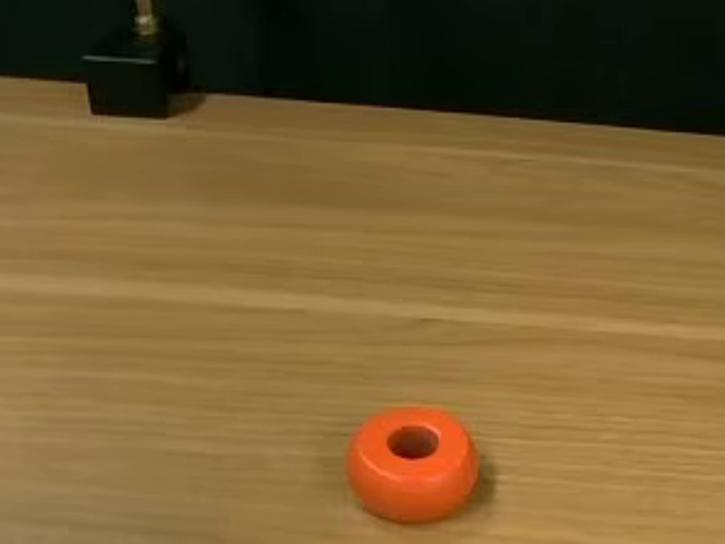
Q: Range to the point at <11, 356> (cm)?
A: approx. 39.5 cm
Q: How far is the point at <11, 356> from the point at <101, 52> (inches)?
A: approx. 10.4 in
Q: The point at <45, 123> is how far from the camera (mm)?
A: approx. 598 mm
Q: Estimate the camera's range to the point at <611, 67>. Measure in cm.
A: approx. 69.2 cm
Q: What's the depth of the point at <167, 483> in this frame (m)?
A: approx. 0.329 m
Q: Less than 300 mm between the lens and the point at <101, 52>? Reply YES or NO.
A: NO
